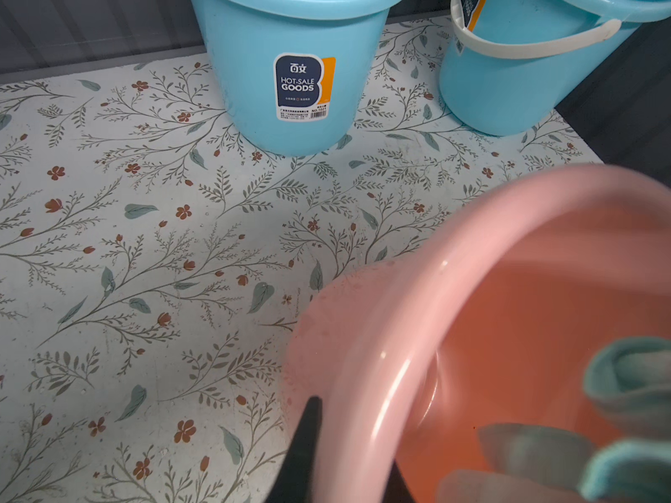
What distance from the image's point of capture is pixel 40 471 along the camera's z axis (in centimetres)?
21.3

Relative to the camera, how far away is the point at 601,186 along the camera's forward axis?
83 millimetres

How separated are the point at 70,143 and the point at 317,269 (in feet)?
1.029

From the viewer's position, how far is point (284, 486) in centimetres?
6.1

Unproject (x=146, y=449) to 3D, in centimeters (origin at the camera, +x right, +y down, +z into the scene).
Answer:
(-15.2, 14.9, 22.7)

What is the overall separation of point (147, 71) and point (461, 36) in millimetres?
407

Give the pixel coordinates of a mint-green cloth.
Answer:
(665, 400)

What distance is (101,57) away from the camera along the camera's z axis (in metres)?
0.399

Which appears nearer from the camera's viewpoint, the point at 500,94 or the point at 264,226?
the point at 264,226

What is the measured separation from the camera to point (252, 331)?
0.272m

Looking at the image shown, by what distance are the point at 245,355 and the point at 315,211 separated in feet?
0.539

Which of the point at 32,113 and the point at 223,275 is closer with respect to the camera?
the point at 223,275

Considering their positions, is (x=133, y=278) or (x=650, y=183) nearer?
(x=650, y=183)

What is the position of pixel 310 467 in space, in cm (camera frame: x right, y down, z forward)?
(-0.6, 4.7, 6.5)

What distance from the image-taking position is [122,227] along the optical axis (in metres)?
0.294

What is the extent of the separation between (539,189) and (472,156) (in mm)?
375

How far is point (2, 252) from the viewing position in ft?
0.880

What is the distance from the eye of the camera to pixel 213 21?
22.3 cm
